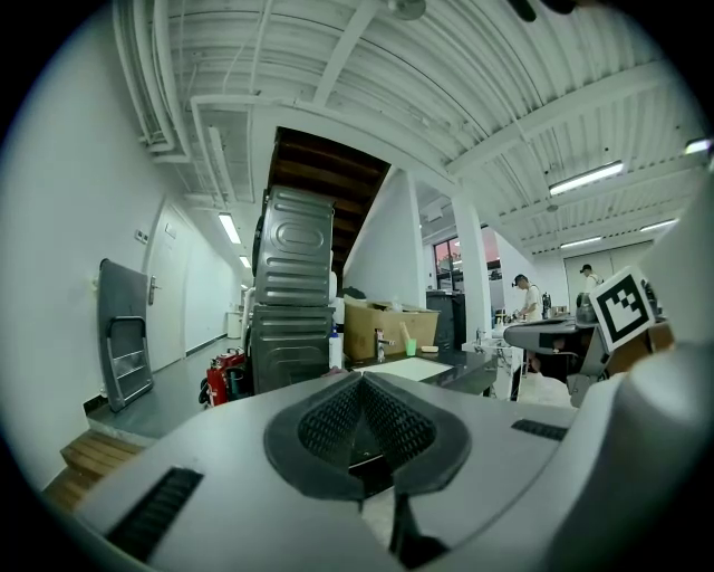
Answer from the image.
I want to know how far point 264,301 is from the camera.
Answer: about 94 centimeters
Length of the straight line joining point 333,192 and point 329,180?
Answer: about 23 centimeters
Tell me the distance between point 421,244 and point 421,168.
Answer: about 95 centimeters
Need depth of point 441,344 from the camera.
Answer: about 167 centimeters
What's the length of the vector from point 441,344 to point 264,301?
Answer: about 170 centimeters
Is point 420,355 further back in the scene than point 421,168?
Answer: no
